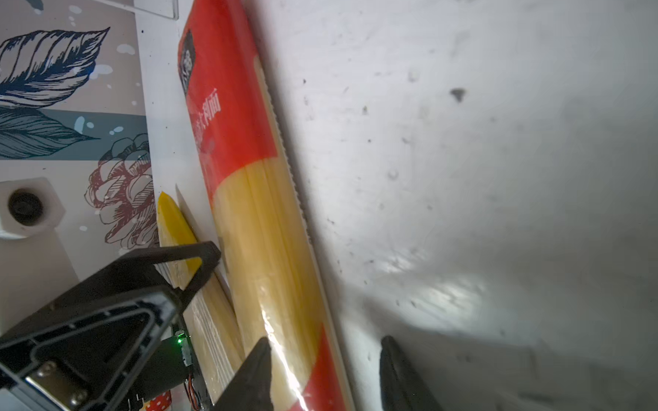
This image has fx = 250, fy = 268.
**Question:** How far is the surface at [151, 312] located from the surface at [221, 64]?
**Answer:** 12.7 cm

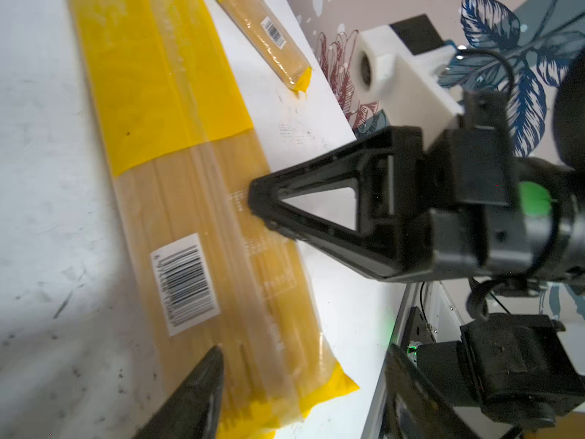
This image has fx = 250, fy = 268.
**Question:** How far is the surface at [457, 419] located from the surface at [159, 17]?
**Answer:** 23.1 cm

